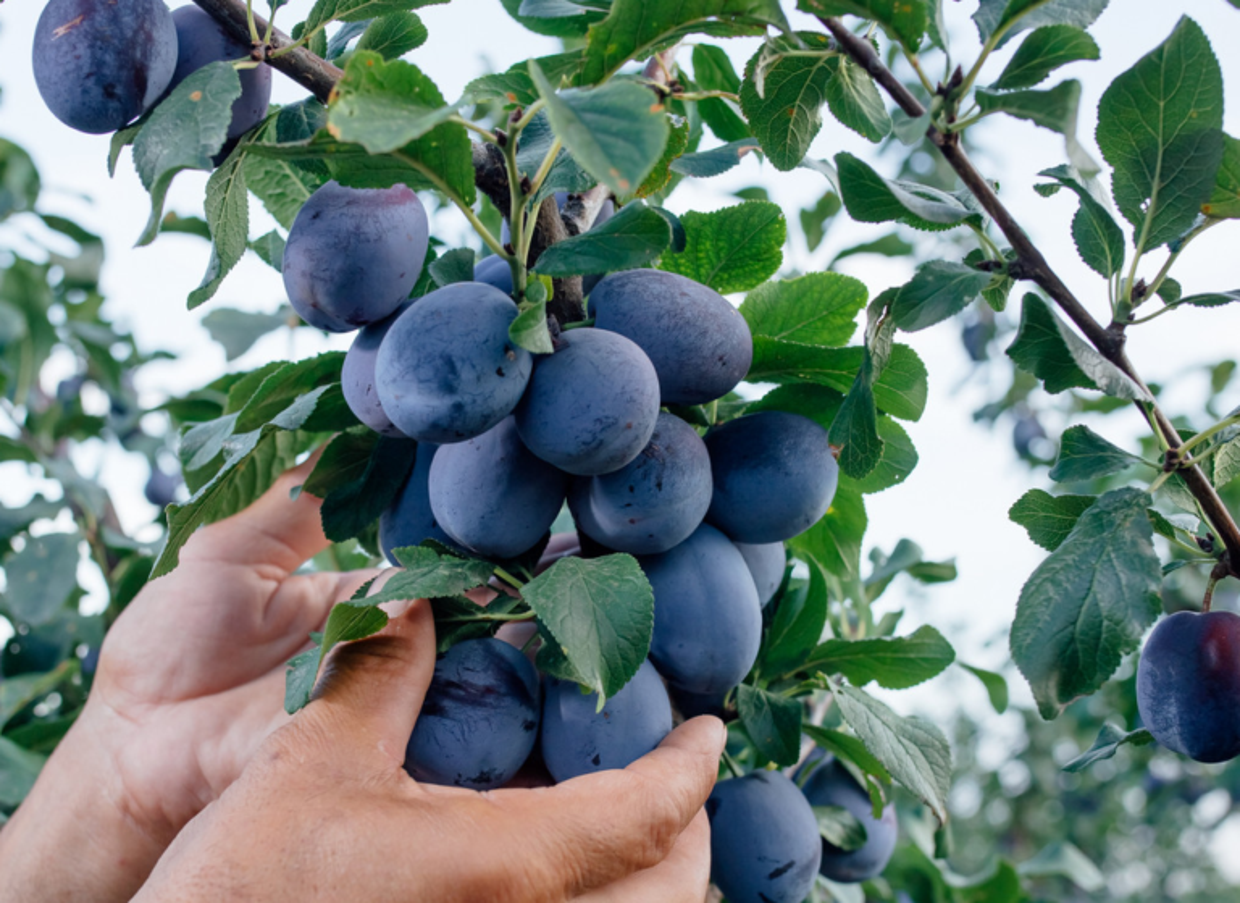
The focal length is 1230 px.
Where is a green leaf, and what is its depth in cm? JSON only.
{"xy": [1089, 601], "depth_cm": 30.9}
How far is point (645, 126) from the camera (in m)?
0.26
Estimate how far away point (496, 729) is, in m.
0.33
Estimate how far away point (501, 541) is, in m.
0.34
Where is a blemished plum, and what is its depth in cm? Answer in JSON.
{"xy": [703, 613], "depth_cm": 34.6}
